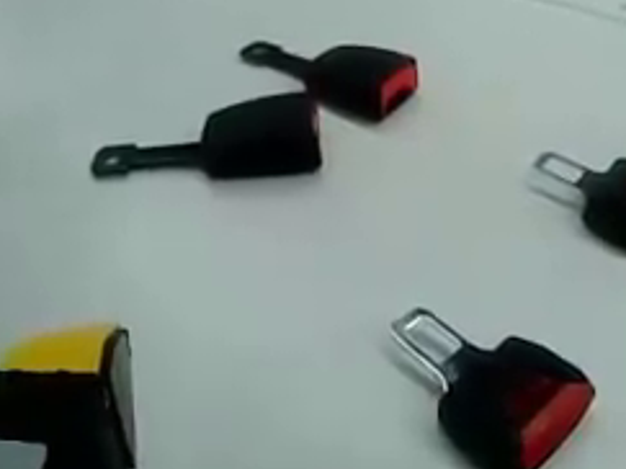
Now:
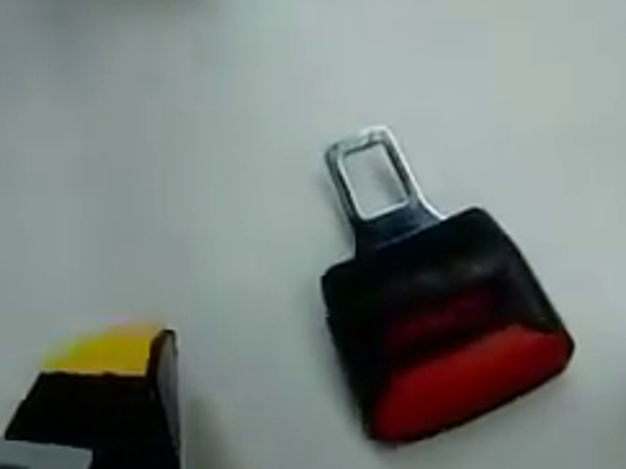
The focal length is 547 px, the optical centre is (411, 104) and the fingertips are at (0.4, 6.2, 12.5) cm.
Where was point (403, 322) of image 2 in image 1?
[513, 394]
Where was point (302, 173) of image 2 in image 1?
[368, 346]
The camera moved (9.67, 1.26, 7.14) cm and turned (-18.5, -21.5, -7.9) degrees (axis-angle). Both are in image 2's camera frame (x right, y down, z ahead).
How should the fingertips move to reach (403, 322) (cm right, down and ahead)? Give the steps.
Match in image 1: (513, 394)
Lens distortion: noticeable, but triangulation still works here
Without the rotation = (513, 394) rotated by (18.5, 21.5, 7.9) degrees = (694, 242)
Disparity in x = 694 - 403 = 291 px
Pixels from centre = 694 - 411 = 283 px
Depth = (focal length * move right - pixels from centre * move ahead) / disparity = (547 * 9.67 - 283 * 7.14) / 291 = (5289.49 - 2020.62) / 291 = 3268.87 / 291 = 11.2 cm
Right of the camera: about -0.2 cm
Down from the camera: about 4.7 cm
From the fingertips = (right, down, depth) - fingertips = (-0.2, 4.7, 11.2) - (0.4, 6.2, 12.5) = (-0.6, -1.5, -1.3) cm
Would closing now pinch that exact spot? maybe
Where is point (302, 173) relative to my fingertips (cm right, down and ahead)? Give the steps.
Match in image 1: (368, 346)
Lens distortion: noticeable, but triangulation still works here
Without the rotation = (368, 346) rotated by (18.5, 21.5, 7.9) degrees = (554, 165)
Disparity in x = 554 - 302 = 252 px
Pixels from centre = 554 - 411 = 143 px
Depth = (focal length * move right - pixels from centre * move ahead) / disparity = (547 * 9.67 - 143 * 7.14) / 252 = (5289.49 - 1021.02) / 252 = 4268.47 / 252 = 16.9 cm
Right of the camera = (x - centre x) * depth / focal length = (302 - 411) * 16.9 / 547 = -3.4 cm
Down from the camera = (y - centre y) * depth / focal length = (173 - 104) * 16.9 / 547 = 2.1 cm
From the fingertips = (right, down, depth) - fingertips = (-3.4, 2.1, 16.9) - (0.4, 6.2, 12.5) = (-3.8, -4.1, 4.4) cm
Would closing now pinch that exact spot? no
